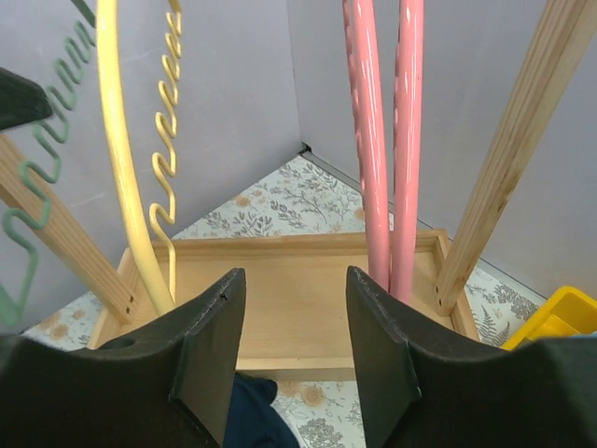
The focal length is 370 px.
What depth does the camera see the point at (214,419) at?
3.7 inches
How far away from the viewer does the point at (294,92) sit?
32.1 inches
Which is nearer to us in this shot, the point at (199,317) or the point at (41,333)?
the point at (199,317)
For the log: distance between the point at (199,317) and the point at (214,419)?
1.1 inches
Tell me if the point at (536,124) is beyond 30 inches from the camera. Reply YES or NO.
NO
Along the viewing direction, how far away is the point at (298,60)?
29.5 inches
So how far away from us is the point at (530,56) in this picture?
11.5 inches
